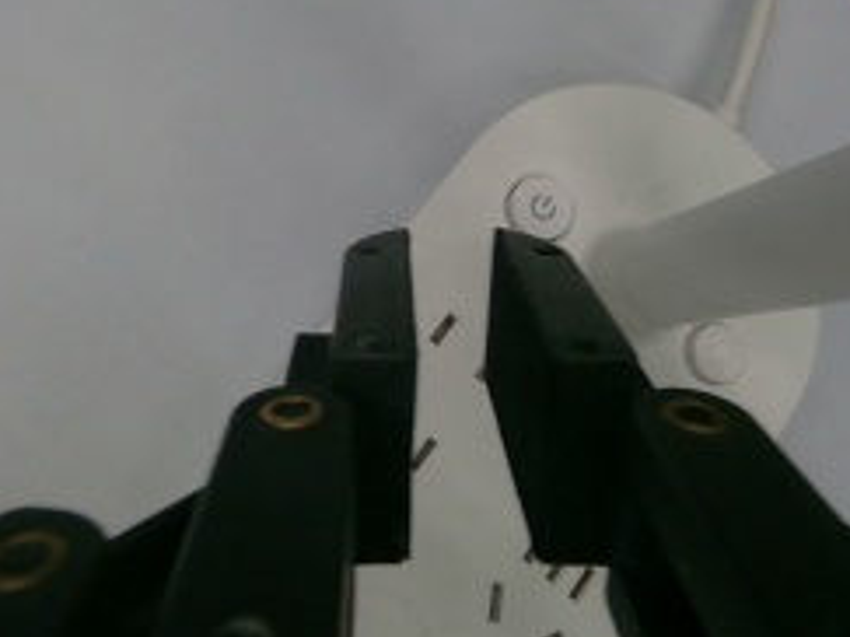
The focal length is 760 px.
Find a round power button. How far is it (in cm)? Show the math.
Location: (540, 201)
Edges: (505, 208), (575, 208)
Size in the image = 575 - 505 = 70 px
True size ≈ 1.8 cm
Distance from the camera = focal length * true size / size in the image = 760 * 1.8 / 70 = 19.5 cm
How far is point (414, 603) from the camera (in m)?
0.157
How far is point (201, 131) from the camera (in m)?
0.199
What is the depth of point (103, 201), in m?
0.192
